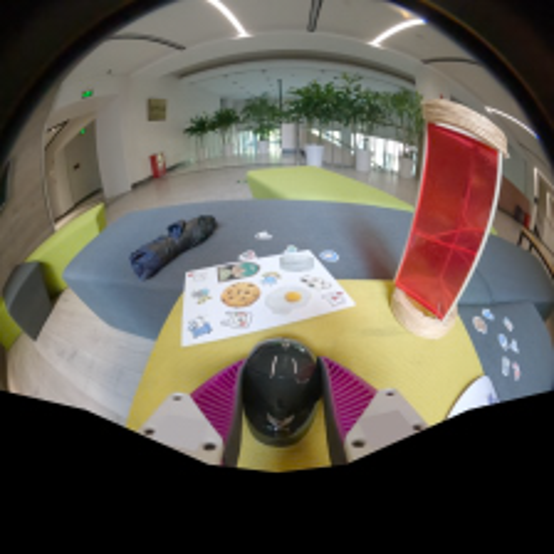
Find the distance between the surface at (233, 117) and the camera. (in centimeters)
approx. 451.6 centimeters
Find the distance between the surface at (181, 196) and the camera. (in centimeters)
approx. 243.2 centimeters
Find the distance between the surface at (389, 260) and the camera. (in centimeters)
approx. 41.4 centimeters
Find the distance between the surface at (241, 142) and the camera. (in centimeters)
approx. 496.8 centimeters
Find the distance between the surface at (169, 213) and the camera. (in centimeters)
approx. 69.5 centimeters
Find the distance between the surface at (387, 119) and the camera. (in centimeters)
approx. 268.4 centimeters
